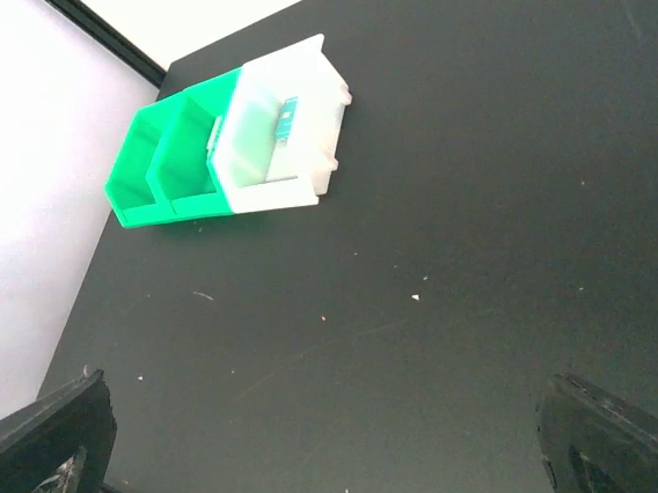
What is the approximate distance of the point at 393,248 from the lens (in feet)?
1.361

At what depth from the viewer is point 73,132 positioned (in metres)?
0.790

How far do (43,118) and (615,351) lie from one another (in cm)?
86.1

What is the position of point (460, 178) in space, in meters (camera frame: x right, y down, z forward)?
(0.116, -0.060, 0.404)

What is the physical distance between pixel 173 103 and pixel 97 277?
300mm

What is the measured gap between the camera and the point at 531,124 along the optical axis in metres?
0.386

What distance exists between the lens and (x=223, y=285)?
1.731 feet

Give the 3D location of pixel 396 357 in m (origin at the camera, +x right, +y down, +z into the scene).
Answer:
(0.055, 0.090, 0.372)

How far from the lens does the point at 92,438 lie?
0.085 meters

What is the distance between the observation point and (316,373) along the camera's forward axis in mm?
408

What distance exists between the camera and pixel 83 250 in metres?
0.797

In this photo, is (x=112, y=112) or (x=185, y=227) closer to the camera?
(x=185, y=227)

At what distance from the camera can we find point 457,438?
322 mm

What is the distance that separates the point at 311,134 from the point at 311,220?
3.54 inches

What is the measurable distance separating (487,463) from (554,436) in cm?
25.0

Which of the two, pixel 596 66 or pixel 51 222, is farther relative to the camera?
pixel 51 222

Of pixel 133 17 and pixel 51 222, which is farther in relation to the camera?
pixel 133 17

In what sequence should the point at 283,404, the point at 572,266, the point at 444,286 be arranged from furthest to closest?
1. the point at 283,404
2. the point at 444,286
3. the point at 572,266

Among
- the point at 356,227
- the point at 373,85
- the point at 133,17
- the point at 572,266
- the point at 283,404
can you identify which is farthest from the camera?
the point at 133,17

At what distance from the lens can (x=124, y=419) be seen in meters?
0.542

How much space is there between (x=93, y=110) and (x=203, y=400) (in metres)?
0.622

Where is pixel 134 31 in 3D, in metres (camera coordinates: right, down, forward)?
(-0.376, -0.417, 0.854)

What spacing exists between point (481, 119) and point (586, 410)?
0.380 m
